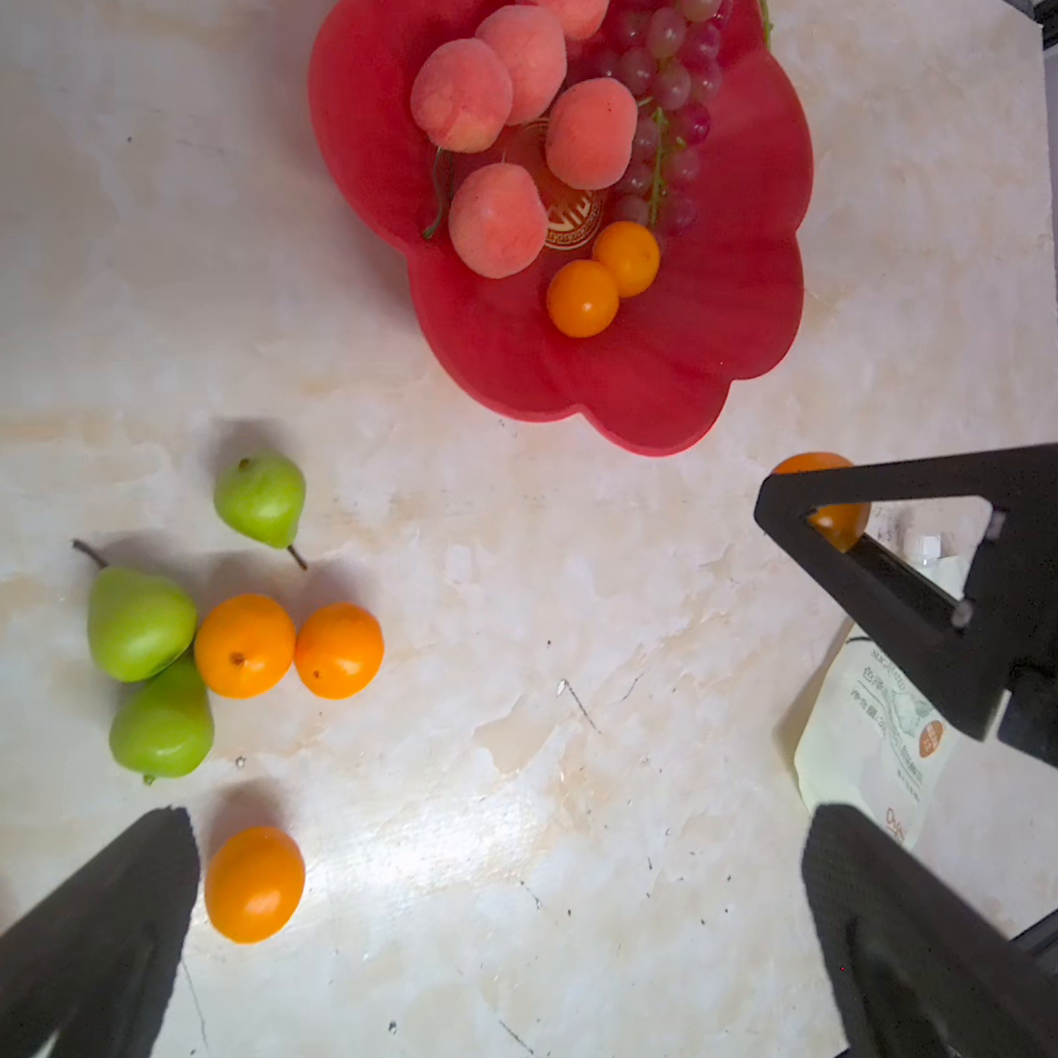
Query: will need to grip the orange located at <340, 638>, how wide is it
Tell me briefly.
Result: About 3.1 centimeters, judging by the image.
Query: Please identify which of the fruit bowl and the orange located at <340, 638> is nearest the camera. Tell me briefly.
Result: The orange, I think.
